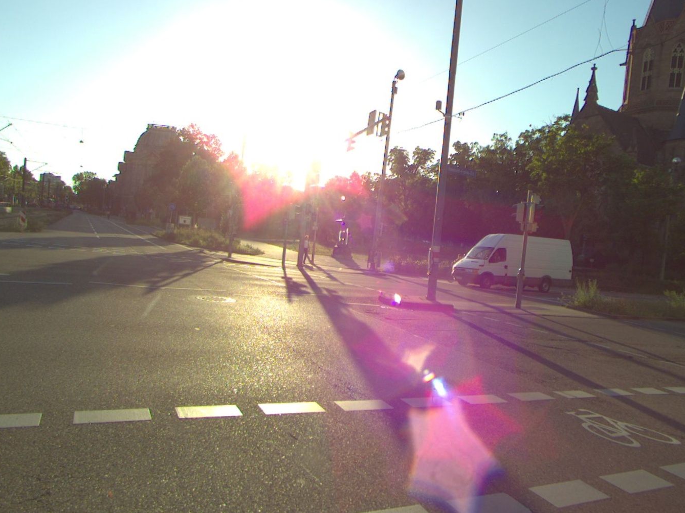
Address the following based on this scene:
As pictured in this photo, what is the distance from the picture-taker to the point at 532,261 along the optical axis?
25.4 meters

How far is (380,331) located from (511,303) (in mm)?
9473

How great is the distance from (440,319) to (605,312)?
8.27 meters

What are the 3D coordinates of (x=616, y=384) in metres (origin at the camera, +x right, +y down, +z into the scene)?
(3.73, 1.68, 6.80)

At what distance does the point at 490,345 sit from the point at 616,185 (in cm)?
3392

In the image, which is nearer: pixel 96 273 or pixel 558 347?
pixel 558 347

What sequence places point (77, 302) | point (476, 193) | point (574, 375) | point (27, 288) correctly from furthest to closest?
point (476, 193)
point (27, 288)
point (77, 302)
point (574, 375)

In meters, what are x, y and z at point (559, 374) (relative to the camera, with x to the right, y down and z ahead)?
(2.99, 1.57, 6.88)

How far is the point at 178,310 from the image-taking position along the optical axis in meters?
8.47

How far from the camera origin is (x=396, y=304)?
12.8 metres

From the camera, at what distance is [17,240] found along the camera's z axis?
65.7 feet

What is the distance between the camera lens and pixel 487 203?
5185cm

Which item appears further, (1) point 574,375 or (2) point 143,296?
(2) point 143,296

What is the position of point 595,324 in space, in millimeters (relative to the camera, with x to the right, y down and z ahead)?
(6899, 1789, 13594)

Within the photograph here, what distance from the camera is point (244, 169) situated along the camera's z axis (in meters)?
39.6

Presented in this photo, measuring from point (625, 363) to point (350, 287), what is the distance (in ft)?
30.9

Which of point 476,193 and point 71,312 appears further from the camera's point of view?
point 476,193

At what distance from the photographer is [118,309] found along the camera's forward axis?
8.04m

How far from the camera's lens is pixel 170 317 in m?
7.80

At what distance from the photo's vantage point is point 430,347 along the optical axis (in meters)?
7.79

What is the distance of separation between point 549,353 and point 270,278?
1001cm

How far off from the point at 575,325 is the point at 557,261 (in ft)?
47.3

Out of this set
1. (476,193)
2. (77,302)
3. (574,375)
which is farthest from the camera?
(476,193)
